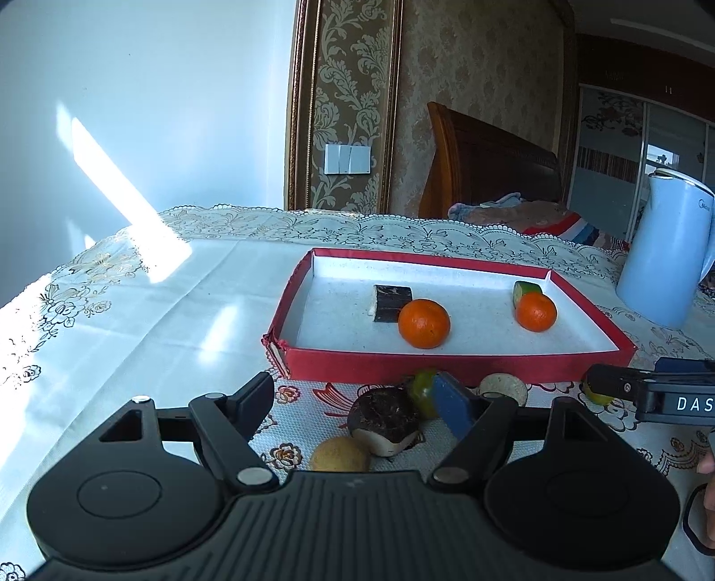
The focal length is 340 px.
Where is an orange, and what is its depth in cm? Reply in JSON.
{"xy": [423, 321], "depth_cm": 26.2}
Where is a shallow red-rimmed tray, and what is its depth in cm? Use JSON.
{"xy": [324, 335], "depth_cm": 28.4}
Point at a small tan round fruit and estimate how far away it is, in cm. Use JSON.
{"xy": [336, 454], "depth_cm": 15.4}
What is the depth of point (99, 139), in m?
0.553
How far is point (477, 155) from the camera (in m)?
1.306
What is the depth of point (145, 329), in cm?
26.3
